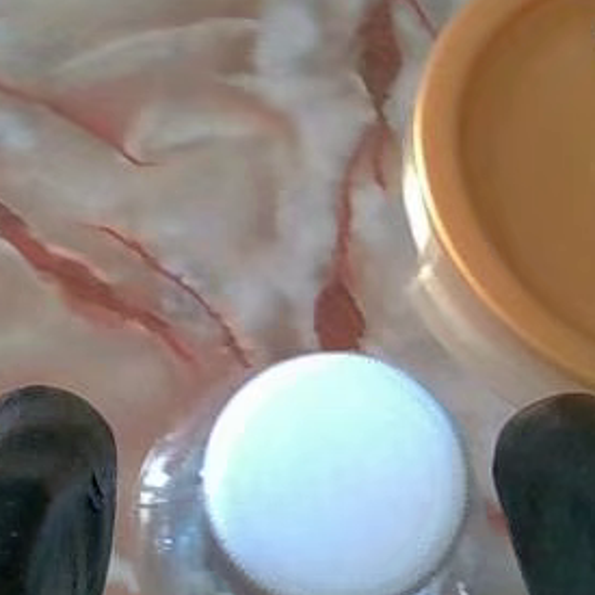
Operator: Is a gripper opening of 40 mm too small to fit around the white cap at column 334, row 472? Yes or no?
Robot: no
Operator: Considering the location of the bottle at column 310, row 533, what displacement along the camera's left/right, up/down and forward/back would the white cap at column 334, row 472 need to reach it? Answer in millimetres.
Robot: 2 mm to the left, 6 mm down and 2 mm back
